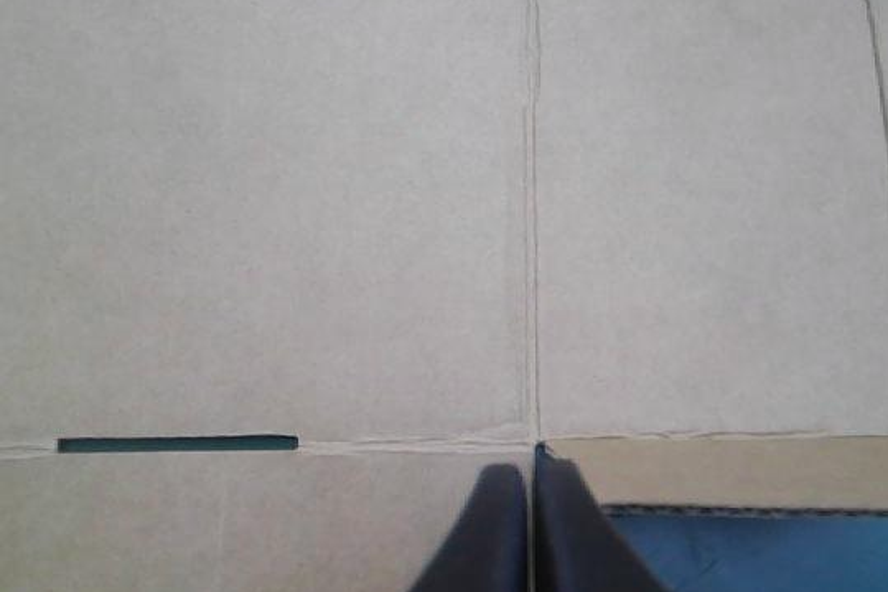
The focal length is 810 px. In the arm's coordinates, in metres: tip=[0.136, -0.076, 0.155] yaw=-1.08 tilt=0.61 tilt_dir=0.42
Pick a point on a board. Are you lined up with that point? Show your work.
Board: pixel (331, 202)
Going straight down, the gripper lands at: (509, 520)
Error right in the picture: about -0.050 m
Error up in the picture: about 0.093 m
Picture right, in the arm's axes = (cos(yaw), sin(yaw)) = (cos(-1.08), sin(-1.08)) = (0.471, -0.882)
Picture up, in the arm's axes = (-sin(yaw), cos(yaw)) = (0.882, 0.471)
Move = error right * picture right + error up * picture up = -0.050 * (0.471, -0.882) + 0.093 * (0.882, 0.471) = (0.058, 0.088) m
New position = tip + move = (0.136, -0.076) + (0.058, 0.088) = (0.194, 0.012) m
Distance to move = sqrt(0.058^2 + 0.088^2) = 0.105 m
Lined up (within 0.02 m)? 0.105 >= 0.02, so no
